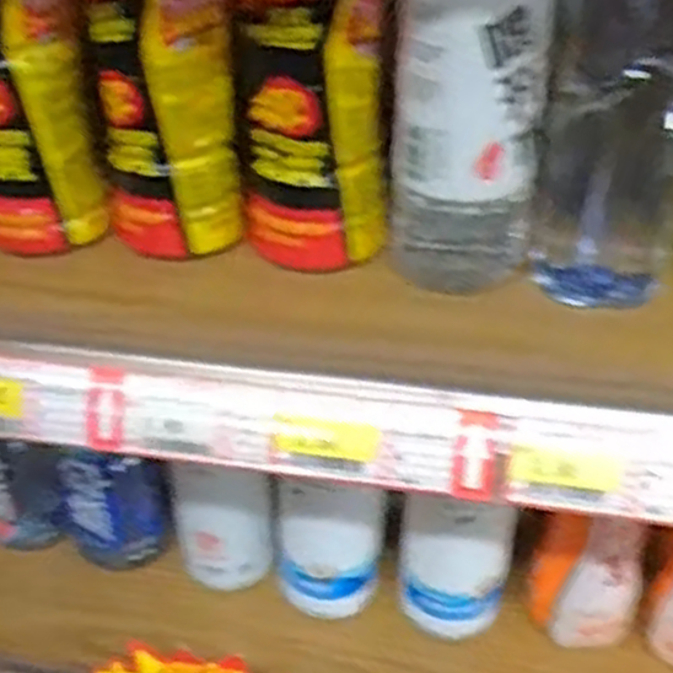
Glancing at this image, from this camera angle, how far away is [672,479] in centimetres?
37.5

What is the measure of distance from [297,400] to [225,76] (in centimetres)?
15.9

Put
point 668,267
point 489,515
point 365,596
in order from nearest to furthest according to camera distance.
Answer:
point 668,267 → point 489,515 → point 365,596

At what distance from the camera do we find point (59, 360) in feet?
1.40

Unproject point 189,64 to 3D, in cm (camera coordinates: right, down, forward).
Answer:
(-6.7, -12.2, 43.0)

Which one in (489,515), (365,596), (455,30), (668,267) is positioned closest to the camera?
(455,30)

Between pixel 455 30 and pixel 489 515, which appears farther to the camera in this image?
pixel 489 515

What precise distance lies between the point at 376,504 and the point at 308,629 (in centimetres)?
11.0

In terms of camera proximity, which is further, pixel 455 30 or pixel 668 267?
pixel 668 267

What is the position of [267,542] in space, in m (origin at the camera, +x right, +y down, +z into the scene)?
(-0.047, 0.140, 0.625)

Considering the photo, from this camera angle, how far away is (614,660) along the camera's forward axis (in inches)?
23.93

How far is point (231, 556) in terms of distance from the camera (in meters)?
0.62

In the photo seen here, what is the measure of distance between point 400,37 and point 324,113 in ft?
0.15

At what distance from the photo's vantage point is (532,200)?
456mm

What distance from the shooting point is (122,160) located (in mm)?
463

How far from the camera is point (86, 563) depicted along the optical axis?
66.9cm

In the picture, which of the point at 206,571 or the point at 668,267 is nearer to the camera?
the point at 668,267

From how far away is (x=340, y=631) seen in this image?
0.63 metres

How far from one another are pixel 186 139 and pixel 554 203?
18.0 cm

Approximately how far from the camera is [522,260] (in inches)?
18.17

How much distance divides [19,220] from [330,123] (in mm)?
166

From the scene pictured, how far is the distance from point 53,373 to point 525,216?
0.774 feet

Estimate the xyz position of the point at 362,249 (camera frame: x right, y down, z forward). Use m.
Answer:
(0.013, -0.043, 0.472)
